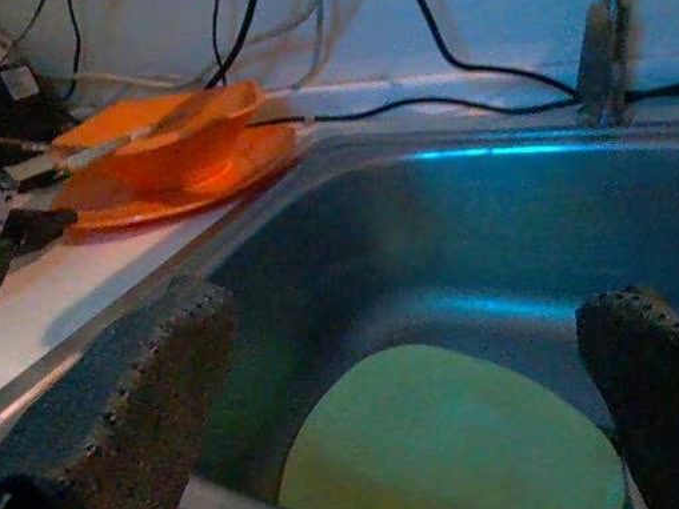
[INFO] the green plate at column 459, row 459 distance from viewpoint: 36.0 cm
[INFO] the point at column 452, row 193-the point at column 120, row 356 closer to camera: the point at column 120, row 356
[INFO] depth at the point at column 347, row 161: 46.5 cm
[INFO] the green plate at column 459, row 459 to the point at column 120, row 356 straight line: 33.6 cm
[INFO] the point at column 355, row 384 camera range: 43.3 cm
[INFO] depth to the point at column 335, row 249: 45.4 cm
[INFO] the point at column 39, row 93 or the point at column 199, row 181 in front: the point at column 199, row 181
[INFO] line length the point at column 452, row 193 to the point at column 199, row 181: 22.0 cm
